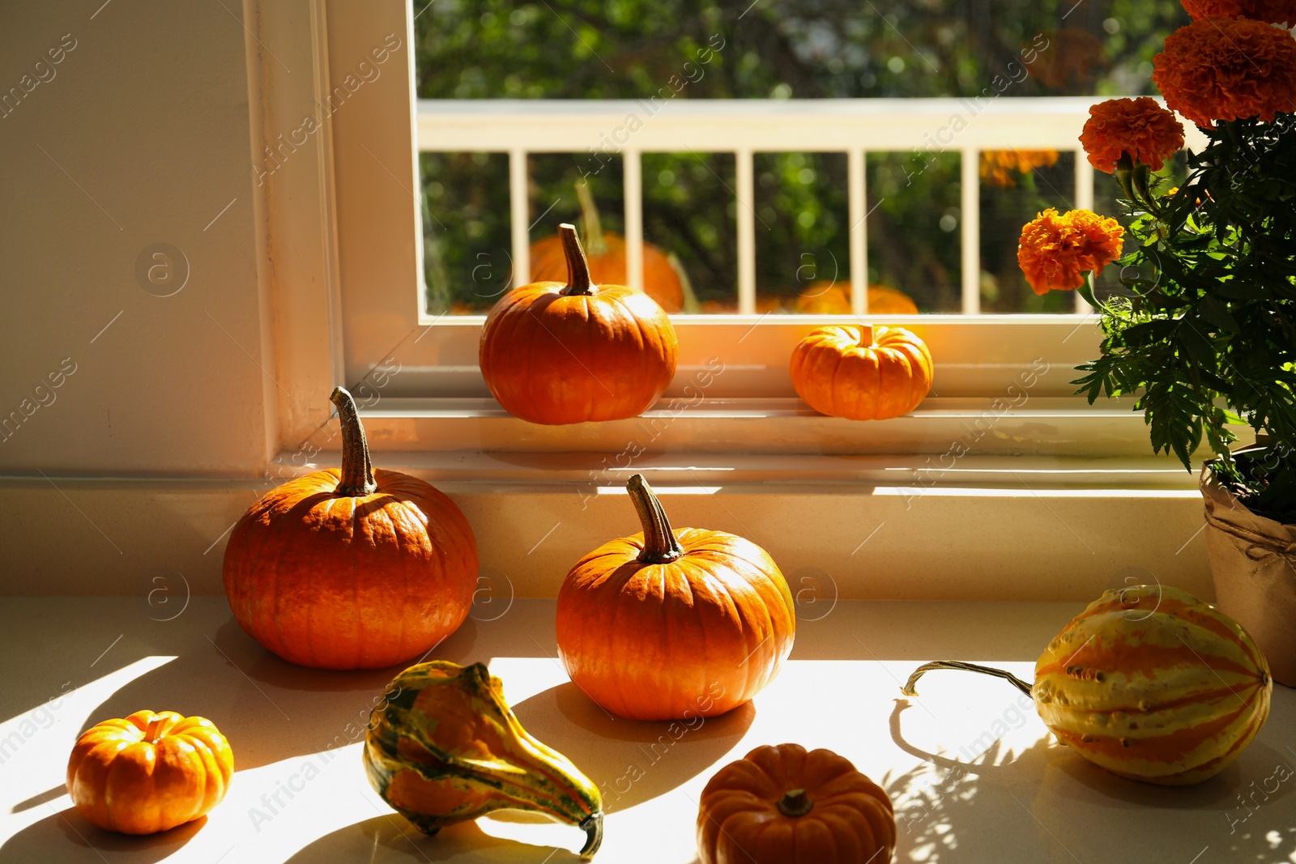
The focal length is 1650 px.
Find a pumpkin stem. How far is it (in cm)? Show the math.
Pixel: (965, 669)
Edges: (910, 675), (1029, 684)
Apparent size = √((1029 − 910)² + (684 − 675)²) = 119 px
True size ≈ 5.7 cm
Depth = focal length × true size / apparent size = 1650 × 5.7 / 119 = 79.0 cm
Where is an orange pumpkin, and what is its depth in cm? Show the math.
Pixel: (351, 563)
Edges: (224, 579), (476, 548)
Apparent size = √((476 − 224)² + (579 − 548)²) = 254 px
True size ≈ 12.8 cm
Depth = focal length × true size / apparent size = 1650 × 12.8 / 254 = 83.1 cm
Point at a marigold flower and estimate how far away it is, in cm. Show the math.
Pixel: (1067, 248)
Edges: (1019, 265), (1124, 229)
Apparent size = √((1124 − 1019)² + (265 − 229)²) = 111 px
True size ≈ 5.3 cm
Depth = focal length × true size / apparent size = 1650 × 5.3 / 111 = 78.8 cm
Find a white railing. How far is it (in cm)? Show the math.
Pixel: (762, 136)
Edges: (419, 142), (1190, 142)
Apparent size = 1190 − 419 = 771 px
True size ≈ 70.5 cm
Depth = focal length × true size / apparent size = 1650 × 70.5 / 771 = 150.9 cm
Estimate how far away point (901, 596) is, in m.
0.93
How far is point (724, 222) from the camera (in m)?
2.26
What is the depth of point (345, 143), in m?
0.97
